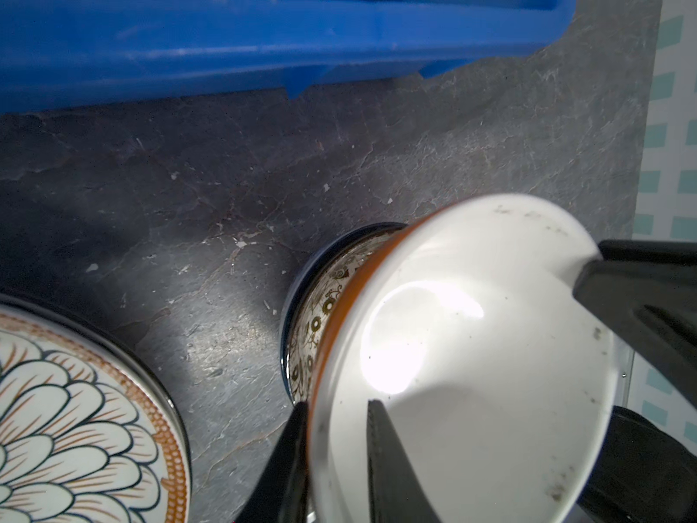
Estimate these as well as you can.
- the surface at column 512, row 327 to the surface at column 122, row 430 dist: 187 millimetres
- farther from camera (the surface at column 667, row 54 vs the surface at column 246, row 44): the surface at column 667, row 54
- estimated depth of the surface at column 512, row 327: 128 millimetres
